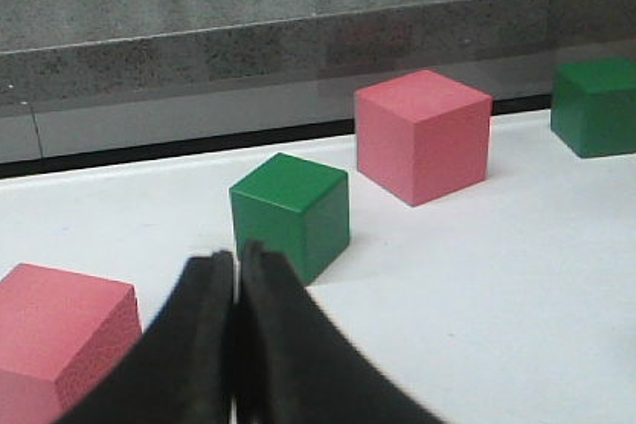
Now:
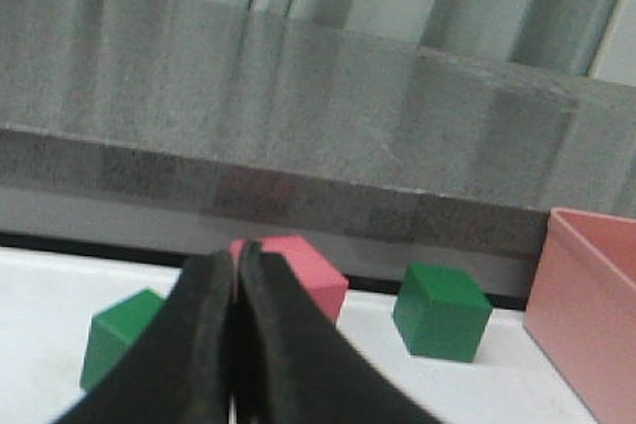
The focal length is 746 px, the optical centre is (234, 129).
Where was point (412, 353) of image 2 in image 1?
[582, 156]
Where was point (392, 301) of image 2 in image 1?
[546, 113]
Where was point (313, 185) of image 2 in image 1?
[426, 13]
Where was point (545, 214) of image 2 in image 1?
out of view
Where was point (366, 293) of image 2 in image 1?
[514, 114]
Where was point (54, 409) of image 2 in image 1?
hidden
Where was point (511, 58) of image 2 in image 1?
out of view
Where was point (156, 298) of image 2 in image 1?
[289, 160]
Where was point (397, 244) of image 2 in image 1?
[537, 52]
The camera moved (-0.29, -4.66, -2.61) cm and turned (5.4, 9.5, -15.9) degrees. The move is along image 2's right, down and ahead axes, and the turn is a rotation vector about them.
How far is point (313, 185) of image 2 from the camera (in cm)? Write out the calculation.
Match in image 1: (426, 13)
Lens distortion: small
Without the rotation = (426, 13) rotated by (-5.4, -9.5, 15.9) degrees = (313, 124)
Disparity in y = 124 − 185 = -61 px
Pixels from centre = 124 − 129 = -5 px
Depth = (focal length × move down − pixels from centre × move ahead) / disparity = (746 × (-4.66) − (-5) × (-2.61)) / (-61) = (-3476.36 − 13.05) / (-61) = -3489.41 / (-61) = 57.2 cm
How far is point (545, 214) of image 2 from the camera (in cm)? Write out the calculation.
Match in image 1: out of view, so can't triangulate
Estimated depth ≈ 60.1 cm
